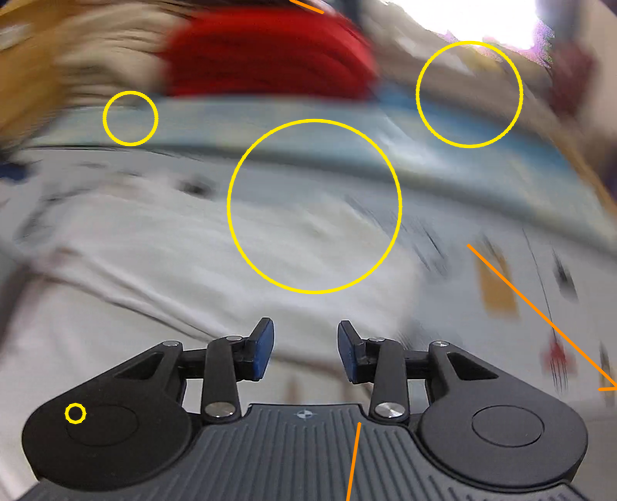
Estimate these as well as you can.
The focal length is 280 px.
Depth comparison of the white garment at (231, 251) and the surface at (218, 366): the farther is the white garment at (231, 251).
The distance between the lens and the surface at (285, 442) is 1.9 inches.
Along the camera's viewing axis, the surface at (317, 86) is 23.9 inches out.
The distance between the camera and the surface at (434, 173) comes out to 18.2 inches.
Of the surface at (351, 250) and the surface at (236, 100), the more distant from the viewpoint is the surface at (236, 100).
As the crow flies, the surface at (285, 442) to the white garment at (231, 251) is 12.1 inches.
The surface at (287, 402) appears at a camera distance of 8.9 inches.
